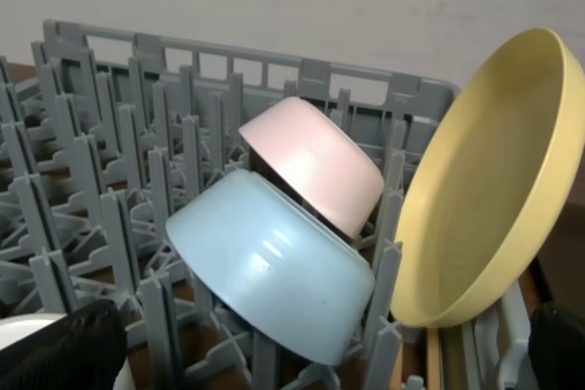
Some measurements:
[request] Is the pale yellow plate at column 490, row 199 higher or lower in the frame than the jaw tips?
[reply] higher
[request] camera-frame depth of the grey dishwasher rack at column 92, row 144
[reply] 0.306 m
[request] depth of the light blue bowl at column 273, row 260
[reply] 0.189 m
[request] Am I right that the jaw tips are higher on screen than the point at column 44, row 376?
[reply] yes
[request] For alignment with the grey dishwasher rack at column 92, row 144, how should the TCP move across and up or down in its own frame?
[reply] 0.163 m to the left; 0.045 m down
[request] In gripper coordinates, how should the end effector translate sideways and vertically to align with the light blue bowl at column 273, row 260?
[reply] 0.021 m to the left; 0.045 m down
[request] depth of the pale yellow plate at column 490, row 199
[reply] 0.282 m
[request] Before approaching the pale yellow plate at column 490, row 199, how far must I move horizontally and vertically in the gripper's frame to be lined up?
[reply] 0.108 m to the right; 0.068 m down
